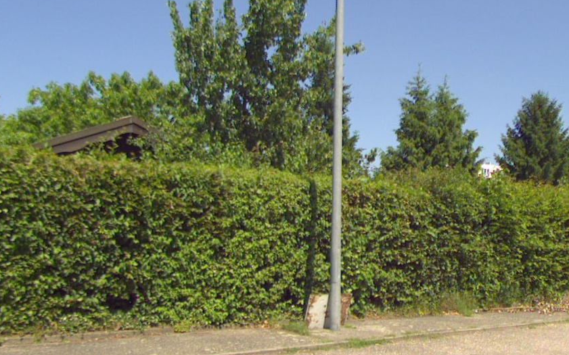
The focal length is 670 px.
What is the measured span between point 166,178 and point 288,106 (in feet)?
15.8

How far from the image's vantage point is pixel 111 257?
853cm

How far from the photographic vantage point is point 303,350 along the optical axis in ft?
26.0

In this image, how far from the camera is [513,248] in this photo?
1305 centimetres

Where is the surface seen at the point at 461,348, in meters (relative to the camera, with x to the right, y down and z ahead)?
(2.27, 2.10, 8.29)

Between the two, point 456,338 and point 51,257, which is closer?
point 51,257

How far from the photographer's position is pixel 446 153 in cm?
3652

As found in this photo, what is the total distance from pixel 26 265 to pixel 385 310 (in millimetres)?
5598

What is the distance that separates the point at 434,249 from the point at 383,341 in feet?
10.9

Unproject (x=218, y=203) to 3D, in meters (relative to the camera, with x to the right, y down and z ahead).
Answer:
(-0.87, 0.36, 9.23)

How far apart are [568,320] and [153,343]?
733 cm

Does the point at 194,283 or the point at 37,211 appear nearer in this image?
the point at 37,211

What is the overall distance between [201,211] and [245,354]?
238 cm

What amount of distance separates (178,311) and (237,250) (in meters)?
1.15

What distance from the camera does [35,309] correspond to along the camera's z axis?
7.92 meters

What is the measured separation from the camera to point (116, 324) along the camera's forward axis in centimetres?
841

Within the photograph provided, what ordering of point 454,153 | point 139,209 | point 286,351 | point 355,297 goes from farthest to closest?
1. point 454,153
2. point 355,297
3. point 139,209
4. point 286,351

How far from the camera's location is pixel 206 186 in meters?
9.24

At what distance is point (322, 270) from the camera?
34.1ft

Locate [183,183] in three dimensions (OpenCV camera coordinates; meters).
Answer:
(-1.33, 0.09, 9.09)

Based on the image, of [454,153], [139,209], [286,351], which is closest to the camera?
[286,351]

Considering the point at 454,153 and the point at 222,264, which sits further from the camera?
the point at 454,153

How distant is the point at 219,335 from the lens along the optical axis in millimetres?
8394
